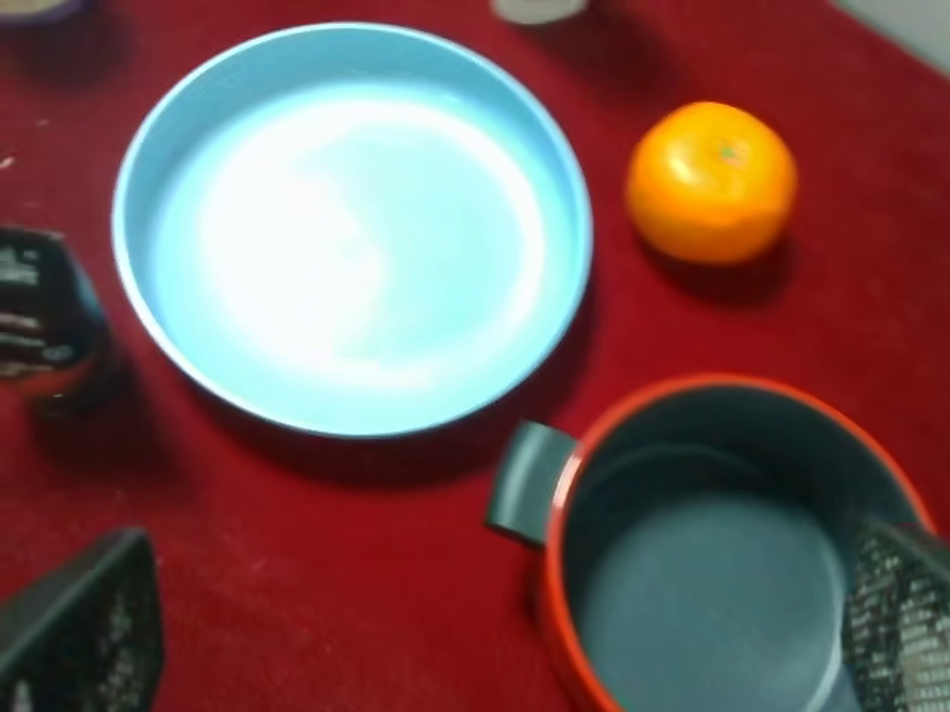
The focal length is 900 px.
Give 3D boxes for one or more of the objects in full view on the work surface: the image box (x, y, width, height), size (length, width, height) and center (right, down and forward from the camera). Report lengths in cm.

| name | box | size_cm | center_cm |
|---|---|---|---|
| orange fruit | [625, 102, 172, 164] | [7.3, 6.3, 5.5] | [10.8, -7.6, 43.1] |
| light blue round pan | [113, 24, 479, 412] | [20.5, 20.3, 3.1] | [-5.3, -5.9, 42.1] |

